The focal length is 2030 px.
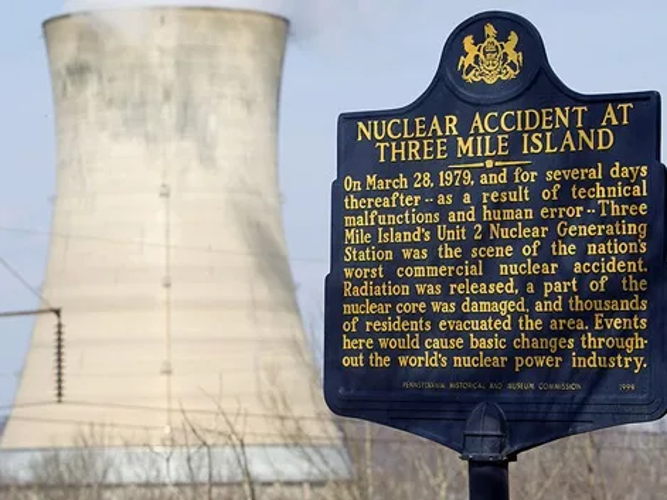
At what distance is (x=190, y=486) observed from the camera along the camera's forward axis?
2857 centimetres

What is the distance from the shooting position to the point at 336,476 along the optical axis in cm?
2686

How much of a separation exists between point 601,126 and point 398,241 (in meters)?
1.01

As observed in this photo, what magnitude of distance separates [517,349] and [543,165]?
31.0 inches

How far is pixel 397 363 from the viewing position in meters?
8.81

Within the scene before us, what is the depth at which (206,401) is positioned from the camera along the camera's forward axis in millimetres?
27433

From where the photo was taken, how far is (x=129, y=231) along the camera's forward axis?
26837 millimetres

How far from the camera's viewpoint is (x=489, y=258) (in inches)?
340

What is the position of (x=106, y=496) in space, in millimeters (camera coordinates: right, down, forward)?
(-3236, 3519, 28930)

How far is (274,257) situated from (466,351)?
704 inches

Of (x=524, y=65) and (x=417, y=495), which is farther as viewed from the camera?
(x=417, y=495)

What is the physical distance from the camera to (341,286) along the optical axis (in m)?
8.94

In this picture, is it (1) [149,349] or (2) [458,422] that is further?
(1) [149,349]

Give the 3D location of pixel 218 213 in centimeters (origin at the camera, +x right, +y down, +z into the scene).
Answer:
(-151, -48, 2664)

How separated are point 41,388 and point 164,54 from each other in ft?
15.6

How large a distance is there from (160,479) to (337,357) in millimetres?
19578

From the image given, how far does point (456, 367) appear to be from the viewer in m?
8.69

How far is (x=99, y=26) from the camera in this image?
26055mm

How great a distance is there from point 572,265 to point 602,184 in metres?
0.36

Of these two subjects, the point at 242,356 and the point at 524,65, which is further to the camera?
the point at 242,356

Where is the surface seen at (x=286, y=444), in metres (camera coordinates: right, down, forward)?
(-0.64, 2.66, 27.75)
